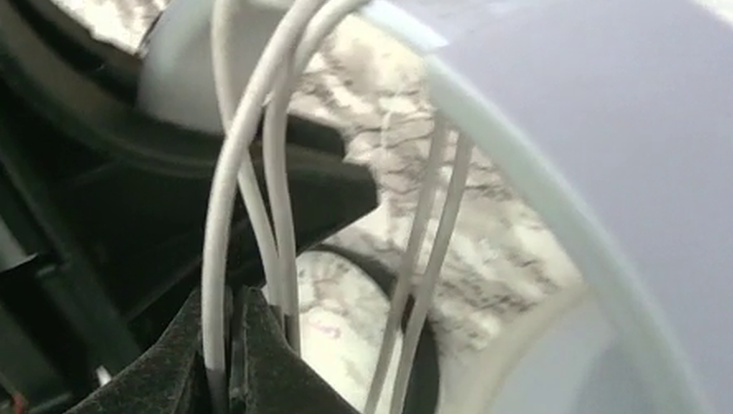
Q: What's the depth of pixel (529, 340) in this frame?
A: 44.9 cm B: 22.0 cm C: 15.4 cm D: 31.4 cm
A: D
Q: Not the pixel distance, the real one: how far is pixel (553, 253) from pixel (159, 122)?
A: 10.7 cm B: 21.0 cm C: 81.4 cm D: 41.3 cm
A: B
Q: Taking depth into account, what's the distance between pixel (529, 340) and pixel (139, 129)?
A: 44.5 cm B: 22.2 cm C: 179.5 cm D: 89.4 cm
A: B
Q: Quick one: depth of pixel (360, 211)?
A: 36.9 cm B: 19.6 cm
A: B
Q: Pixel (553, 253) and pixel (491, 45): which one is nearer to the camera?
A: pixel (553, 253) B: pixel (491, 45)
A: B
